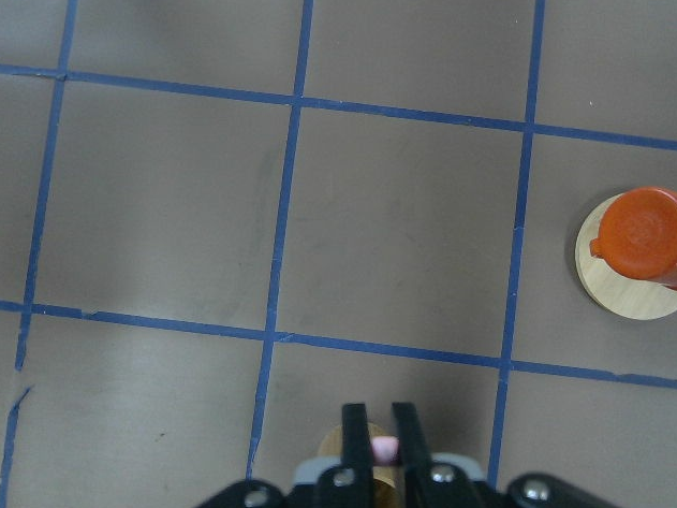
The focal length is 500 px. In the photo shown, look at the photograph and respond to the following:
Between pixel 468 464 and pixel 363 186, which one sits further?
pixel 363 186

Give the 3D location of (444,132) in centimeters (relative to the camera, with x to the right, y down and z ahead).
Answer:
(10.6, -12.2, 50.0)

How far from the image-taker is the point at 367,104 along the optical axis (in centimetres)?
50.2

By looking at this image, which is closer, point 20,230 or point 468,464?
point 468,464

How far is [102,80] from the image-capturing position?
50.5 cm

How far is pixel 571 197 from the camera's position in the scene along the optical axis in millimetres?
497

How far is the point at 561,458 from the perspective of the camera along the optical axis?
0.489m

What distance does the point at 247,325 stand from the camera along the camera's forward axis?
1.627 ft

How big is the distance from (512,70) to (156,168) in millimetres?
371

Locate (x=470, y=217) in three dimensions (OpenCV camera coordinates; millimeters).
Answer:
(131, -36, 497)

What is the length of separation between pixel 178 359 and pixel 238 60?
305 mm

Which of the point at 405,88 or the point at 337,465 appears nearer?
the point at 337,465

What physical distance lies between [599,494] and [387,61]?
1.570ft

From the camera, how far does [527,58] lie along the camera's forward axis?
502 mm

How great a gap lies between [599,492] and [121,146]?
58.6 cm

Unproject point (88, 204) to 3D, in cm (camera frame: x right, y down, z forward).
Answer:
(-25.0, -4.9, 50.1)

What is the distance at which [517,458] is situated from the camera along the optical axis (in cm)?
49.0

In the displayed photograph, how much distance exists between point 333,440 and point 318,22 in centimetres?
40.7

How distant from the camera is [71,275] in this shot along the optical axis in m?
0.499

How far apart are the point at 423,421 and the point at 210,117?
0.369m

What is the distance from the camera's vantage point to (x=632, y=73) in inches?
19.68
